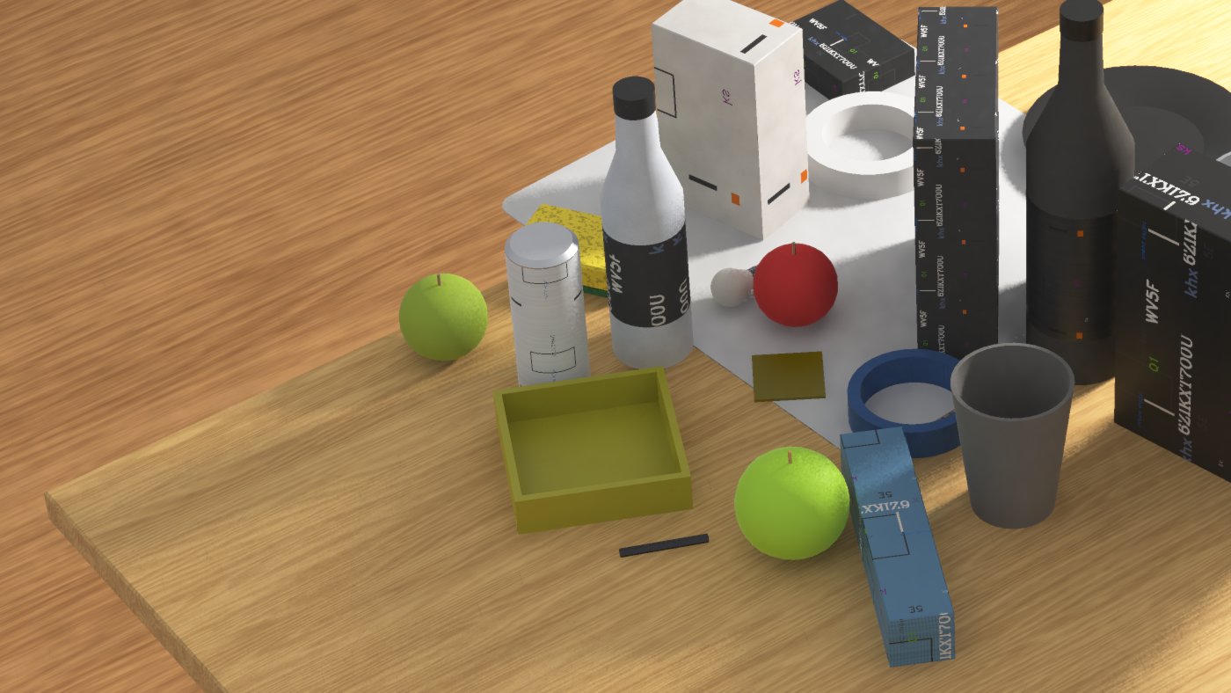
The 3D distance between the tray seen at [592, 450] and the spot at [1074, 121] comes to 42cm.
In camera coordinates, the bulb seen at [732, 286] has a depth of 296cm.
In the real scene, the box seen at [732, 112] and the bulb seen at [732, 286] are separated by 13cm, point to point.
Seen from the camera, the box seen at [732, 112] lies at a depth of 298cm.
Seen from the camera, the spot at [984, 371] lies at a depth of 276cm.
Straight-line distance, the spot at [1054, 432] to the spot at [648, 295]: 34cm.
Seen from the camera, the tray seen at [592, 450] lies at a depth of 286cm.
